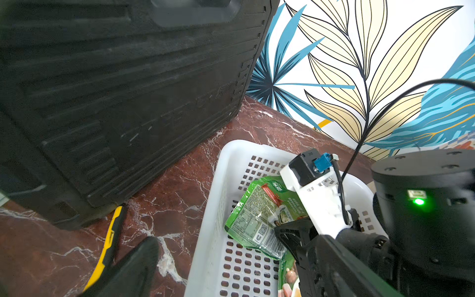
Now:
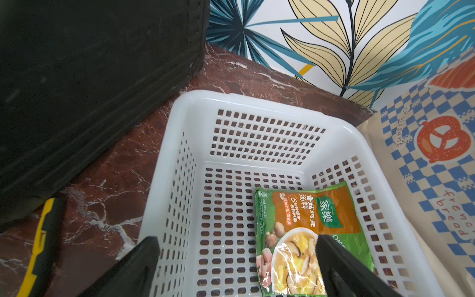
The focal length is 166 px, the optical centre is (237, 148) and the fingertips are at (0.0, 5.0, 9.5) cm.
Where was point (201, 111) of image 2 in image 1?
[239, 155]
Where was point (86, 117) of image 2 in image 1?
[159, 150]
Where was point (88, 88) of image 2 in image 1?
[167, 131]
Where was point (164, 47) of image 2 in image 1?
[216, 103]
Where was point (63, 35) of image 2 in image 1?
[168, 102]
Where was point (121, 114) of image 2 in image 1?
[178, 148]
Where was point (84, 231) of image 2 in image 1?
[136, 237]
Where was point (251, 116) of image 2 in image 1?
[277, 164]
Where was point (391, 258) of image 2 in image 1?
out of view
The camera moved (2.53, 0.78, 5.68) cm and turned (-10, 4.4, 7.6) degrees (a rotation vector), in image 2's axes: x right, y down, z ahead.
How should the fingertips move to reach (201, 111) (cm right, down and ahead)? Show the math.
In image 1: (239, 155)
Lens distortion: small
Without the rotation = (239, 155) rotated by (10, -4.4, -7.6) degrees = (225, 126)
Shift in x = 225 - 201 = 24 px
Pixels from centre = 225 - 237 = -12 px
Depth = (focal length · move right - pixels from centre · move ahead) / shift = (166 · 2.53 - (-12) · 5.68) / 24 = (419.98 - (-68.16)) / 24 = 488.14 / 24 = 20.3 cm
Right of the camera ≈ -4.4 cm
Down from the camera ≈ -4.2 cm
From the fingertips = (right, down, depth) - fingertips = (-4.4, -4.2, 20.3) - (0.0, 5.0, 9.5) = (-4.4, -9.2, 10.8) cm
Would closing now pinch that exact spot? no
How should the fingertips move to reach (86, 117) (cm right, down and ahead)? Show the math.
In image 1: (159, 150)
Lens distortion: small
Without the rotation = (159, 150) rotated by (10, -4.4, -7.6) degrees = (141, 132)
Shift in x = 141 - 86 = 55 px
Pixels from centre = 141 - 237 = -96 px
Depth = (focal length · move right - pixels from centre · move ahead) / shift = (166 · 2.53 - (-96) · 5.68) / 55 = (419.98 - (-545.28)) / 55 = 965.26 / 55 = 17.6 cm
Right of the camera ≈ -16.0 cm
Down from the camera ≈ -3.1 cm
From the fingertips = (right, down, depth) - fingertips = (-16.0, -3.1, 17.6) - (0.0, 5.0, 9.5) = (-16.0, -8.1, 8.1) cm
Would closing now pinch that exact spot? no
